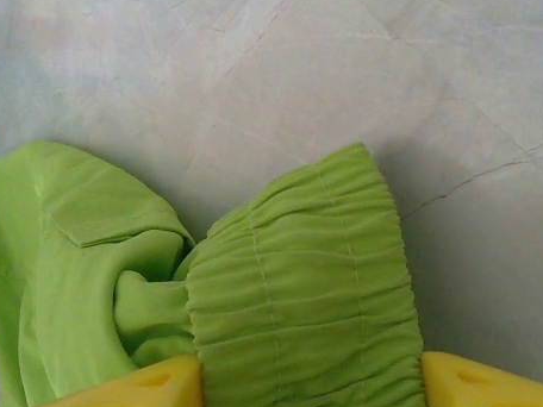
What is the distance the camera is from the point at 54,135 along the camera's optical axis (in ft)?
0.995

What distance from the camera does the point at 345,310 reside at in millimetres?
89

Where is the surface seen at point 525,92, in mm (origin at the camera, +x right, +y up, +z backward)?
(53, 23, -94)

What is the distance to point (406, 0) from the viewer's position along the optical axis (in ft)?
0.363

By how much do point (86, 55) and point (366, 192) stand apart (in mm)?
204

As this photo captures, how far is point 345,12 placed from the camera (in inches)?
4.89

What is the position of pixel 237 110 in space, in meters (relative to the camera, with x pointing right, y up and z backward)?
(-0.012, 0.033, -0.165)

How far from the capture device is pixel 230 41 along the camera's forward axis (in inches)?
6.36

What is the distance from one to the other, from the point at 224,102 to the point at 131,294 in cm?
7.3

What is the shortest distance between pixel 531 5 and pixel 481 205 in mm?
44

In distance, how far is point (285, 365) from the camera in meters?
0.088

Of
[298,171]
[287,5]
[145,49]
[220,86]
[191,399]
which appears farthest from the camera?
[145,49]

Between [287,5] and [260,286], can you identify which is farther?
[287,5]

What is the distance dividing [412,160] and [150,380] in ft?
0.258

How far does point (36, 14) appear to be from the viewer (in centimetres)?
29.0

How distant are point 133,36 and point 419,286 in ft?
0.535

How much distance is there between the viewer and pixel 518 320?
104 millimetres

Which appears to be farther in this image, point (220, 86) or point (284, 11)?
point (220, 86)

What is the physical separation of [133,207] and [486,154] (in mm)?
143

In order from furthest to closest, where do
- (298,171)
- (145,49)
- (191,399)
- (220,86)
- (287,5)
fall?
(145,49) > (220,86) > (287,5) > (298,171) > (191,399)

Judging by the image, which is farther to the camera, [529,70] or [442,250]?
[442,250]

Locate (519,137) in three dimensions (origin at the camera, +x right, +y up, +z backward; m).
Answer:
(0.053, 0.014, -0.097)

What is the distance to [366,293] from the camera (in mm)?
90
